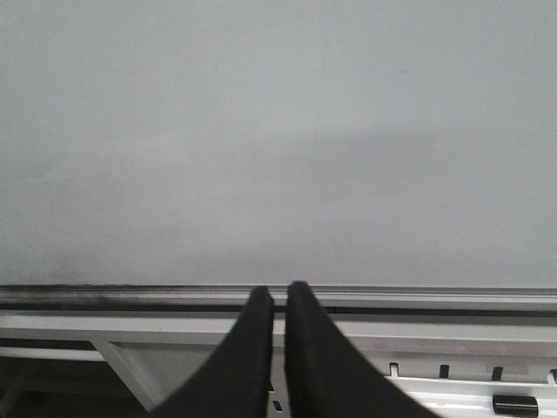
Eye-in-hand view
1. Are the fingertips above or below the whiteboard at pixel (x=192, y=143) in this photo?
below
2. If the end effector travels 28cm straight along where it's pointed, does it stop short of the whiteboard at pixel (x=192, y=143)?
nope
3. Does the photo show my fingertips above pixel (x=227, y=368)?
yep
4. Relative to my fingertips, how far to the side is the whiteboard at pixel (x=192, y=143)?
left by 2in
